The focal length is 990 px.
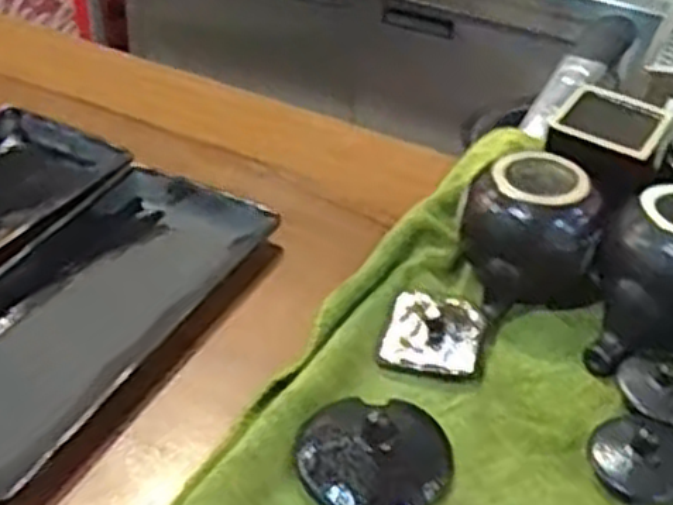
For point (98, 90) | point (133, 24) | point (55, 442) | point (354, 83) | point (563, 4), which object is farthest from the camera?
point (133, 24)

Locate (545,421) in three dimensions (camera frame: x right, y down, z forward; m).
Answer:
(0.091, 0.074, 0.437)

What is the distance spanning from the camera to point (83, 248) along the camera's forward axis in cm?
52.1

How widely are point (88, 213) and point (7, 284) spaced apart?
6.5cm

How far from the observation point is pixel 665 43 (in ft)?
3.139

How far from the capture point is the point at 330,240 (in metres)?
0.570

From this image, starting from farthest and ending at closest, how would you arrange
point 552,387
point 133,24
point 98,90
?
point 133,24 > point 98,90 > point 552,387

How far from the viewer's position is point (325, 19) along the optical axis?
193.6 cm

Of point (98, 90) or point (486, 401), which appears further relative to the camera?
point (98, 90)

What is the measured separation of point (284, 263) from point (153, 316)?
0.082 meters

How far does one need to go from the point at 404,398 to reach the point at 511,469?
0.189ft

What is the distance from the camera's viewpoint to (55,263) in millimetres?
508

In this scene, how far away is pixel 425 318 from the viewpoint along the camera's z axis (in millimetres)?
465

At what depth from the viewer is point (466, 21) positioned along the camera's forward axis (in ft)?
5.796

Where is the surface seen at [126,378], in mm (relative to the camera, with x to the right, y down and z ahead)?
(-90, 54, 442)

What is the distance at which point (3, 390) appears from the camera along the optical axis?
0.441m

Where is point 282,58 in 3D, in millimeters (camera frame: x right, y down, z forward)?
(-112, -406, 2062)

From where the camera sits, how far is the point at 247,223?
1.759 feet

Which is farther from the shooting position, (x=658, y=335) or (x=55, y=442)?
(x=658, y=335)

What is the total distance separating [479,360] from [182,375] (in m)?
0.136

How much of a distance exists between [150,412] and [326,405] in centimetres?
7.9

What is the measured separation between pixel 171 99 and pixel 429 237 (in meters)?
0.270
